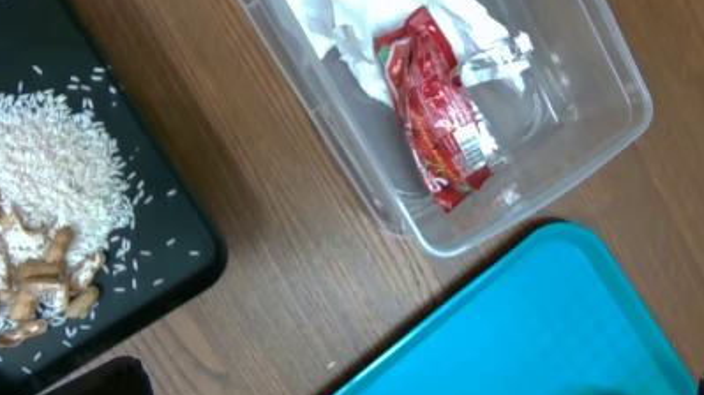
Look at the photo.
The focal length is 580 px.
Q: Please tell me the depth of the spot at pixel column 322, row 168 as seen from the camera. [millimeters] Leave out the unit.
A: 423
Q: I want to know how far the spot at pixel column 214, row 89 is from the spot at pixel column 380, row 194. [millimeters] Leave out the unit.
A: 137
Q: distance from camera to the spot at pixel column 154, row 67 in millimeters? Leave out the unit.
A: 404
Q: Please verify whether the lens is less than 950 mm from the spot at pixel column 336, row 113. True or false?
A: True.
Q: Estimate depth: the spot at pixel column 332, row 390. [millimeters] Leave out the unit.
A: 425
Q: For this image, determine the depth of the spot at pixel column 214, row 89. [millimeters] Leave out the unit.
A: 410
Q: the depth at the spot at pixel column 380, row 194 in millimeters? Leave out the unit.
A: 420
